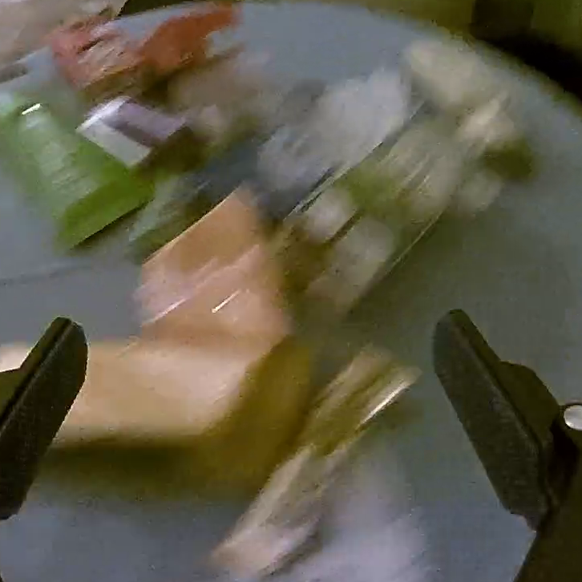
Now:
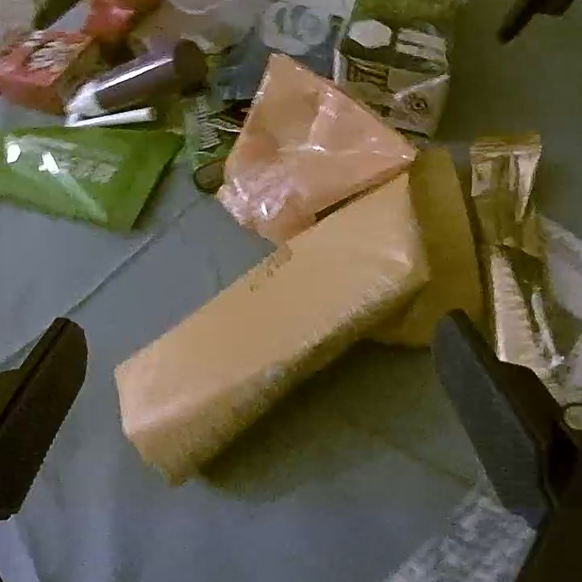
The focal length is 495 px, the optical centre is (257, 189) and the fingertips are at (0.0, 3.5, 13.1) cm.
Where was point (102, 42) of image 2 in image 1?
[150, 68]
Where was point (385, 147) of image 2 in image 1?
[267, 320]
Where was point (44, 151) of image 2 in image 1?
[50, 141]
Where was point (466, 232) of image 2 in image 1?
[282, 421]
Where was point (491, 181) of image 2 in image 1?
[349, 390]
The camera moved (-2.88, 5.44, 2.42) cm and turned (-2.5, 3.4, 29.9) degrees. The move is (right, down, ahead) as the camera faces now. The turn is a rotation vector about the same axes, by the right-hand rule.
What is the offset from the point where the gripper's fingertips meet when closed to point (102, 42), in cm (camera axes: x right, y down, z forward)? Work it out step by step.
In image 1: (150, 68)
Lens distortion: too large to triangulate
Depth ≈ 29.0 cm
Right of the camera ≈ -9.7 cm
Down from the camera ≈ -9.2 cm
From the fingertips = (right, down, depth) - fingertips = (-9.7, -9.2, 29.0) - (0.0, 3.5, 13.1) = (-9.7, -12.7, 15.9) cm
If I closed now, would that point be between the fingertips? no
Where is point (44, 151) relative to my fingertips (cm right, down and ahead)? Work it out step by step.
In image 1: (50, 141)
Lens distortion: too large to triangulate
Depth ≈ 26.6 cm
Right of the camera ≈ -12.3 cm
Down from the camera ≈ -2.2 cm
From the fingertips = (right, down, depth) - fingertips = (-12.3, -2.2, 26.6) - (0.0, 3.5, 13.1) = (-12.3, -5.7, 13.5) cm
If I closed now, would that point be between the fingertips? no
